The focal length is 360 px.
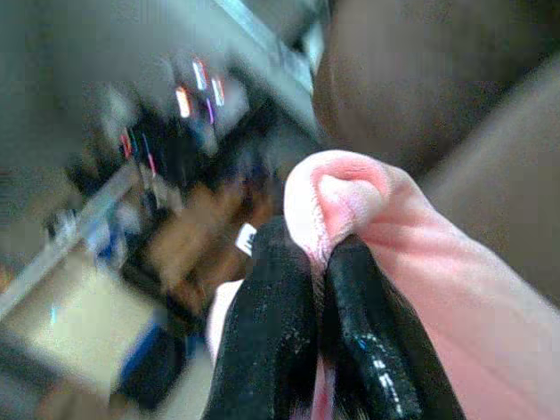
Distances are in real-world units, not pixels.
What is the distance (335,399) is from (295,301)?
0.078ft

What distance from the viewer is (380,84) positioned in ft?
1.747

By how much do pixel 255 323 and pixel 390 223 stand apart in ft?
0.213

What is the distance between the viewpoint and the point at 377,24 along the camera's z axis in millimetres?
540

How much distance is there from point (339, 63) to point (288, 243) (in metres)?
0.542

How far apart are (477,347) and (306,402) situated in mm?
65

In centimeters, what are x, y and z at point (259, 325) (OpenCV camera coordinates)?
(-0.3, 1.9, 6.1)

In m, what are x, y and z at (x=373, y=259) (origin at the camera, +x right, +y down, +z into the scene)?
(0.019, 0.010, 0.072)

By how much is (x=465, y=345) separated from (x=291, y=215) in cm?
6.6

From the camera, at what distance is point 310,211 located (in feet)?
0.256

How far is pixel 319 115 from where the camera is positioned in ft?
1.968

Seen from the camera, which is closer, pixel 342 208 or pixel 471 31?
pixel 342 208

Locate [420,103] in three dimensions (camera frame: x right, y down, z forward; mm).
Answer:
(206, -156, 524)

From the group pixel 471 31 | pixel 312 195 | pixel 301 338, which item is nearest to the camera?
pixel 301 338

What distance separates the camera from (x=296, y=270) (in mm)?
69

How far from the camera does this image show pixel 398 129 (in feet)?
1.731

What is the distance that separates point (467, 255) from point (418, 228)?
0.061 feet

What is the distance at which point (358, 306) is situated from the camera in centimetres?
6.3

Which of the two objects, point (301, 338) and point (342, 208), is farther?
point (342, 208)

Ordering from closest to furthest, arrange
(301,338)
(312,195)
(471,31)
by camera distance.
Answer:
(301,338) → (312,195) → (471,31)

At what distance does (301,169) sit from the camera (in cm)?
8.6

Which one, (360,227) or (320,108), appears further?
(320,108)

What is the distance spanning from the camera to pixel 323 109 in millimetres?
580
